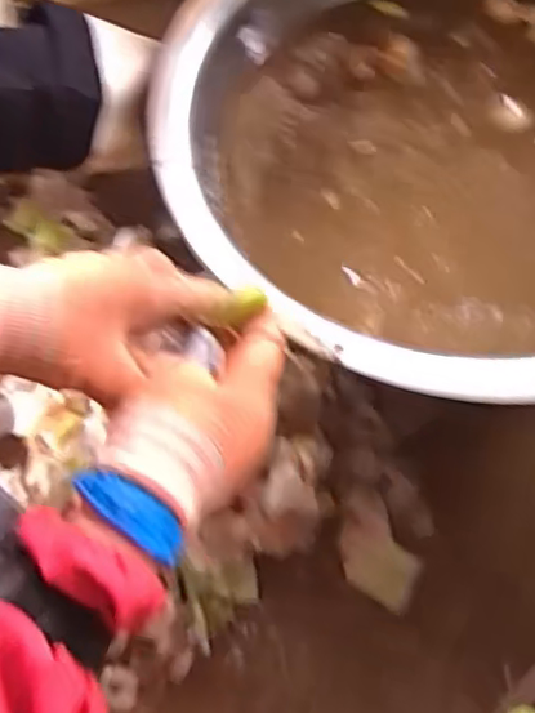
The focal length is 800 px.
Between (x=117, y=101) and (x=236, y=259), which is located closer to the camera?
(x=236, y=259)

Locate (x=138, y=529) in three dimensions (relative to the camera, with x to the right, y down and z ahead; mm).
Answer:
(-59, 77, 389)

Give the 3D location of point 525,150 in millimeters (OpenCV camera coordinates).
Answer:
(260, -208, 767)

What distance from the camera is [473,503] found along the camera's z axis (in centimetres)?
71.0

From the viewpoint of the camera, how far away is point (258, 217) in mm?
748

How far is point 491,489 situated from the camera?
28.03 inches

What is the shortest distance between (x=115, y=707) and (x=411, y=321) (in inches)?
15.24

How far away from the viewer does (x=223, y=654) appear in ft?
2.246

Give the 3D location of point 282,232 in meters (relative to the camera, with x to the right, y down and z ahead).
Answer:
(0.015, -0.119, 0.743)

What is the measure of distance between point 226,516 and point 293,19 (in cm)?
52.1

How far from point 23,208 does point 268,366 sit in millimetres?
515

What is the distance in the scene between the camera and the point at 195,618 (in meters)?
0.690

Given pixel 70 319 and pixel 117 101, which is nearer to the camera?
pixel 70 319

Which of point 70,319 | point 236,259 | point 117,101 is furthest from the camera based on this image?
point 117,101

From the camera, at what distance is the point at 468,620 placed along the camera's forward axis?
0.673 metres

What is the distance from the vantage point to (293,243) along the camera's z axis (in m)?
0.741

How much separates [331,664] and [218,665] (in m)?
0.090

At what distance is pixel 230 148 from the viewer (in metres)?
0.776

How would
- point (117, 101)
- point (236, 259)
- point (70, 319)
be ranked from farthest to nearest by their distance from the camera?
point (117, 101)
point (236, 259)
point (70, 319)

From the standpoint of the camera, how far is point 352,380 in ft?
2.465

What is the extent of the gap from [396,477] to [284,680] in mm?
184

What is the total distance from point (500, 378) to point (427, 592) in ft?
0.704
